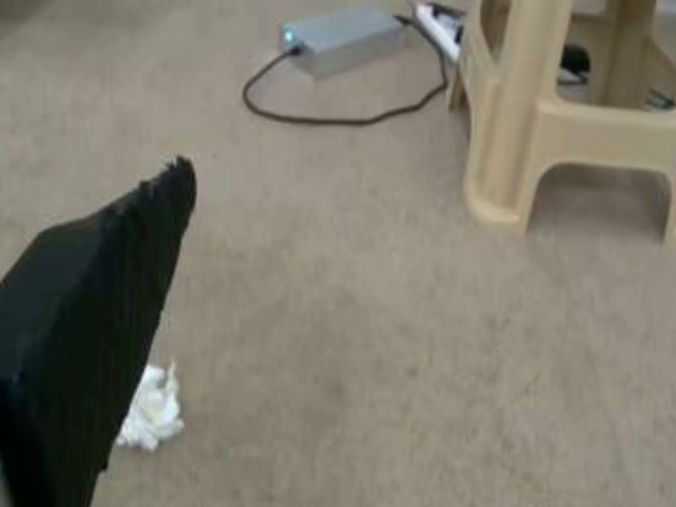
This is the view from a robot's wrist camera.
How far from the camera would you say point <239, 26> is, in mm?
1325 millimeters.
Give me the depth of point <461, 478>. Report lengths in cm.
60.2 centimeters.
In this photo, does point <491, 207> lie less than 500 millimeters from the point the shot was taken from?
No.
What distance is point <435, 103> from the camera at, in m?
1.126 meters.
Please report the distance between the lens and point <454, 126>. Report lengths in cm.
106.9 centimeters.
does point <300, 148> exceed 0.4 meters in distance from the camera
Yes.
